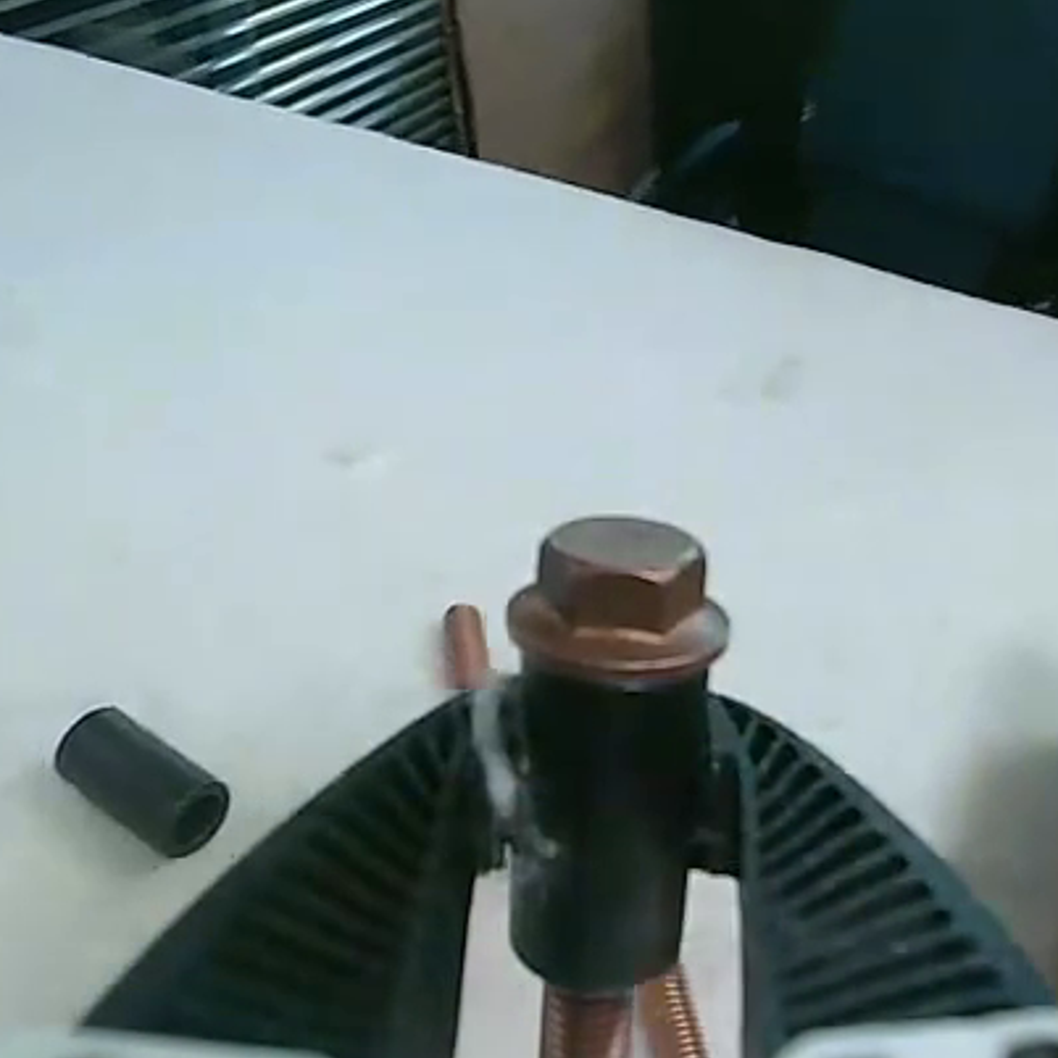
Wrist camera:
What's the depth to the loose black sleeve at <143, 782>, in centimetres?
23.2
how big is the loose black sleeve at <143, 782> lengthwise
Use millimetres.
38
